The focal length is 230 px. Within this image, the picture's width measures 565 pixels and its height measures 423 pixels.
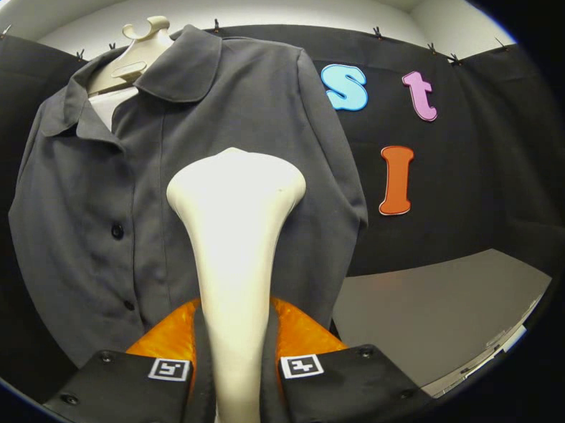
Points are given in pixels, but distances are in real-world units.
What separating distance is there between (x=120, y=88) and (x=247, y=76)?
0.166 meters

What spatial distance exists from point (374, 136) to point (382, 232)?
18.59 inches

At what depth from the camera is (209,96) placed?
179mm

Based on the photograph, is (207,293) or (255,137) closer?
(207,293)

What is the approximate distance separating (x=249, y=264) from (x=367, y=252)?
3.193 ft

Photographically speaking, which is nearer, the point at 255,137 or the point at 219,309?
the point at 219,309

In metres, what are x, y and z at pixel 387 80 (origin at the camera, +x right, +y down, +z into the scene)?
(0.534, -0.666, 0.820)

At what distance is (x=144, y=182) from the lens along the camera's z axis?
181mm

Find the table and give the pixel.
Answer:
(437, 308)

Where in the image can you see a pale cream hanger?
(136, 54)

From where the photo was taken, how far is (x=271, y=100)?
193 millimetres

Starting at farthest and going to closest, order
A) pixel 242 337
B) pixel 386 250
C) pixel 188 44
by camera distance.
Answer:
pixel 386 250 > pixel 188 44 > pixel 242 337

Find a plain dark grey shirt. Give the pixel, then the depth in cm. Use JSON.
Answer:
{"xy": [93, 207], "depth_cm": 17.8}

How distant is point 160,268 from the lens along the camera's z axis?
7.44 inches

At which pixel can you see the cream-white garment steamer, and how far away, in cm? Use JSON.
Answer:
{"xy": [235, 236], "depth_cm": 11.6}

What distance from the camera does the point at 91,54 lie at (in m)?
0.611

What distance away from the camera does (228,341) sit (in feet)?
0.304

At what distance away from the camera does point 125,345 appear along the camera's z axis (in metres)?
0.188

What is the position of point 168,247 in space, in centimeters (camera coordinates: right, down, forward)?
(-10.1, 3.9, 18.8)

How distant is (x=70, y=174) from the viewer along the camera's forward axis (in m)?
0.172

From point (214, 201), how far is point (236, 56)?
19.4cm
